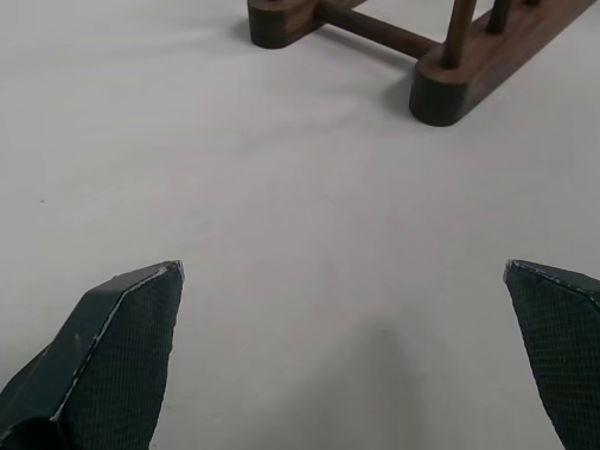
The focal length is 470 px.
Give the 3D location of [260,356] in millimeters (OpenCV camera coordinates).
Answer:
(-11, 35, 123)

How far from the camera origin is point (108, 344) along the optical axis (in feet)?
0.22

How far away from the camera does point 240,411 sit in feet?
0.37

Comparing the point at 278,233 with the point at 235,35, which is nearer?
the point at 278,233

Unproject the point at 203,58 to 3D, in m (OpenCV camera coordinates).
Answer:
(-0.046, -0.079, 0.224)

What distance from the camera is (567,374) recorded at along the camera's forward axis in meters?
0.08

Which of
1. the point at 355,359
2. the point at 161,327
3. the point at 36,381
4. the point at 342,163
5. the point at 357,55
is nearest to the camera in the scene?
the point at 36,381

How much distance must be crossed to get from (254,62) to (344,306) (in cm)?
13.7

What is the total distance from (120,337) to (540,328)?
0.08m

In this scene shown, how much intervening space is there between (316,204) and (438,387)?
0.233 feet

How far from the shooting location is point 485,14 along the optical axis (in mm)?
210

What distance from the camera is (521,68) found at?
0.721ft

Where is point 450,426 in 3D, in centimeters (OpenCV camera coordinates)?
(3.5, 4.8, 10.9)

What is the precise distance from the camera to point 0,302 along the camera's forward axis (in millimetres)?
133

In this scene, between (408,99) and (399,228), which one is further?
(408,99)

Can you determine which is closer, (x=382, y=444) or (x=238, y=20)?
(x=382, y=444)

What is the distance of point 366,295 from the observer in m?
0.14

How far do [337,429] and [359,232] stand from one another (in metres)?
0.06

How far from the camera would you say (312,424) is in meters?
0.11

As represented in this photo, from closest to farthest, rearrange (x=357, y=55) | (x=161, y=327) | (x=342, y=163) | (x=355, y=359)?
(x=161, y=327), (x=355, y=359), (x=342, y=163), (x=357, y=55)

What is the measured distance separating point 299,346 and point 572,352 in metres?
0.07

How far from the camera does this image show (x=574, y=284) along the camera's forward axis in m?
0.08

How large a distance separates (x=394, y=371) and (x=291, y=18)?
0.17 meters
